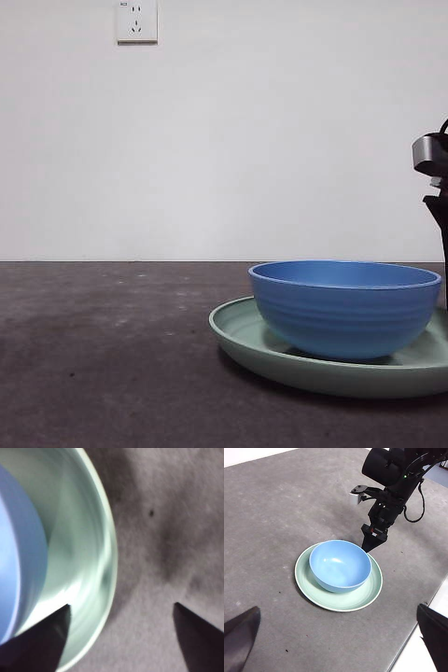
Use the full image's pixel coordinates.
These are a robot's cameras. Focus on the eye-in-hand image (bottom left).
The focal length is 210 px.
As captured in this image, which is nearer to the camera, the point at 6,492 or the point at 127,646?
the point at 6,492

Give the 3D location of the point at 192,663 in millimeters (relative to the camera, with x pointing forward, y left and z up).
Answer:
(95, -37, -47)

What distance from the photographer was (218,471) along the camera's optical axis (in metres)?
0.120

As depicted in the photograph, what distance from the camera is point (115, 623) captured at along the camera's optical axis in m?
0.158

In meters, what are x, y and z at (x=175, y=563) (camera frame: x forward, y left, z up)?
(0.137, -0.042, -0.002)

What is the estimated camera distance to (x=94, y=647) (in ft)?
0.549

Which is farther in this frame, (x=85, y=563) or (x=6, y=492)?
(x=85, y=563)

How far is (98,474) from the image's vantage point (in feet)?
0.460

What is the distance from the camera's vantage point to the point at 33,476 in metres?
0.154

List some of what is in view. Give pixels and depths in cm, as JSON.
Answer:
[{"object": "desk", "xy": [192, 518], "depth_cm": 12.9}]

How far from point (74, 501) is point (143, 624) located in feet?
0.328

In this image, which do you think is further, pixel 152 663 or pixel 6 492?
pixel 152 663

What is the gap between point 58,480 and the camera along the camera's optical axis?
149mm

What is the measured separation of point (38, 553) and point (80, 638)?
0.070 m

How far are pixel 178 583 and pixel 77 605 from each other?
0.077 metres

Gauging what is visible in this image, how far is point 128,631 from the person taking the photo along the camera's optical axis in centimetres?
15.6

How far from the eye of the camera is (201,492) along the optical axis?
0.124m

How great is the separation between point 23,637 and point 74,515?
90mm
